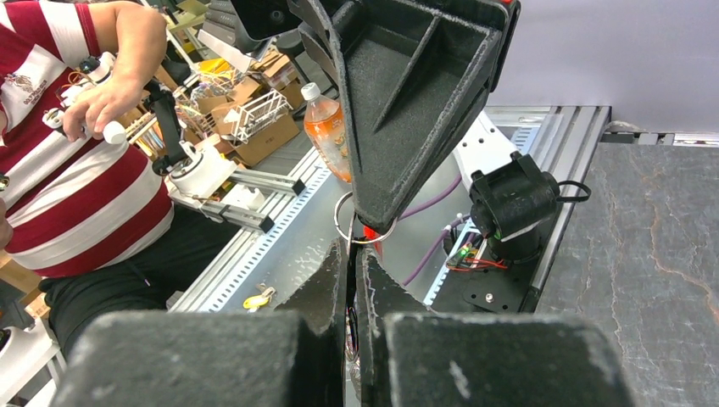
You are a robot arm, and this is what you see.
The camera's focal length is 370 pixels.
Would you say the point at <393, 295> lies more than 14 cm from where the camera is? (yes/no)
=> no
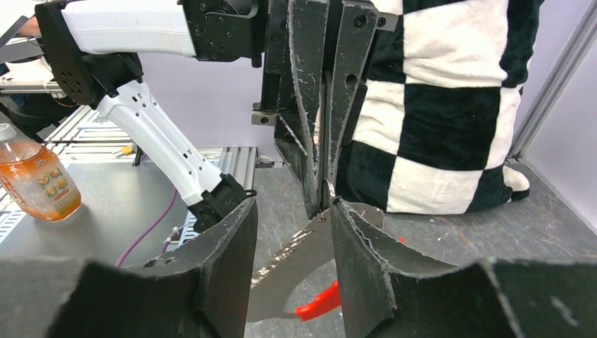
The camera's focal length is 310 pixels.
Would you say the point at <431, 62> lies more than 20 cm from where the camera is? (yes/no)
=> yes
